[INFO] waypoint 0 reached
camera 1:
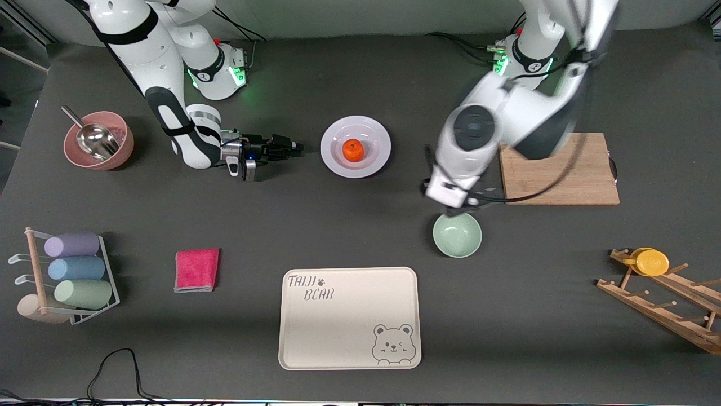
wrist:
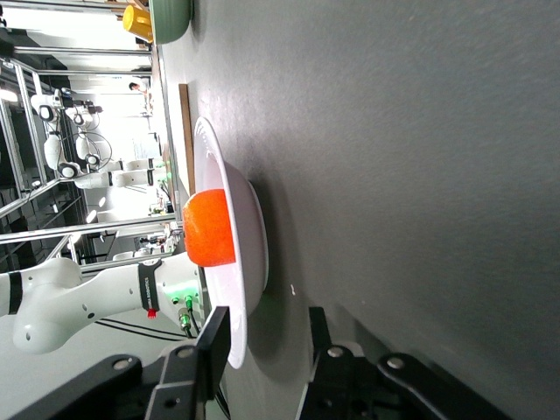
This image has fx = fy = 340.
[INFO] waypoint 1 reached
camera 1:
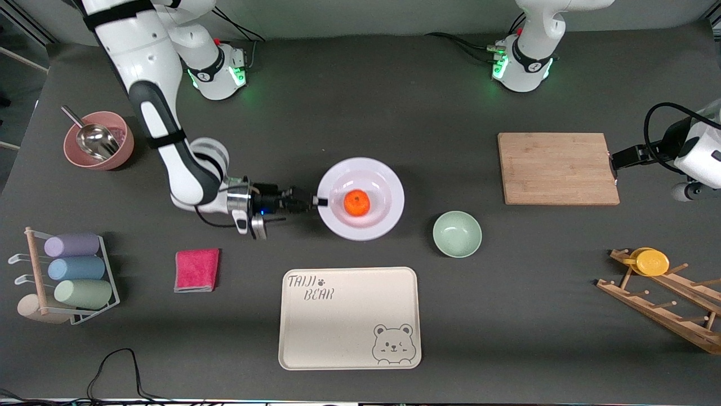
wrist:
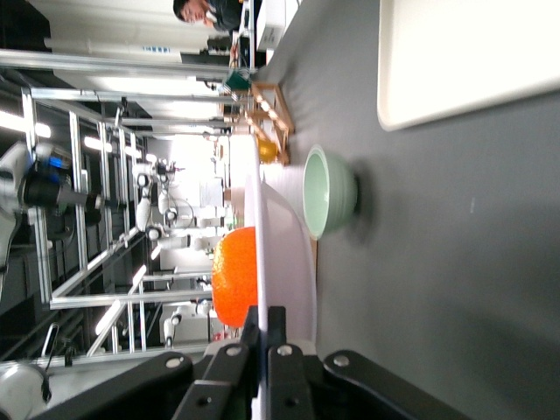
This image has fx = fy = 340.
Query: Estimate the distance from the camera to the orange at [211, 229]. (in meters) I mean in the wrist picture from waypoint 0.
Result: Looking through the camera, the orange at [211, 229] is about 0.258 metres away.
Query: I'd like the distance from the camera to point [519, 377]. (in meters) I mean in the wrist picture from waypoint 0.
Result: Point [519, 377] is at a depth of 0.079 metres.
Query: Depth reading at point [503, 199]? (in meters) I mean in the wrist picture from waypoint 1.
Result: The camera depth at point [503, 199] is 0.241 metres.
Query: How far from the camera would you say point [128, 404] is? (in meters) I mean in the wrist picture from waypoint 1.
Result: Seen from the camera, point [128, 404] lies at a depth of 0.093 metres.
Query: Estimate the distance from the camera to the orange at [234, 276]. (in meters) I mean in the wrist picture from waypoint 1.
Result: The distance between the lens and the orange at [234, 276] is 0.191 metres.
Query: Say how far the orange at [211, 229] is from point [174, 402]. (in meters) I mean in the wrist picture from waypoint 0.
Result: Taking depth into account, the orange at [211, 229] and point [174, 402] are 0.178 metres apart.
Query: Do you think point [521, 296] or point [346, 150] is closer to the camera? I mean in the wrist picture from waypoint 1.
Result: Of point [521, 296] and point [346, 150], the lower depth value goes to point [521, 296].
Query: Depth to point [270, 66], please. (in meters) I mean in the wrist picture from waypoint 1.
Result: Along the camera's viewing axis, point [270, 66] is 1.156 metres out.
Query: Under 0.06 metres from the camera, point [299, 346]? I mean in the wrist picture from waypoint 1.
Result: No.
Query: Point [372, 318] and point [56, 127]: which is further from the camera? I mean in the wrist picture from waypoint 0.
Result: Of point [372, 318] and point [56, 127], the one with the larger depth is point [56, 127].
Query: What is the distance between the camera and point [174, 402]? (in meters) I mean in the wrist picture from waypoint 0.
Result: The camera sees point [174, 402] at a depth of 0.086 metres.
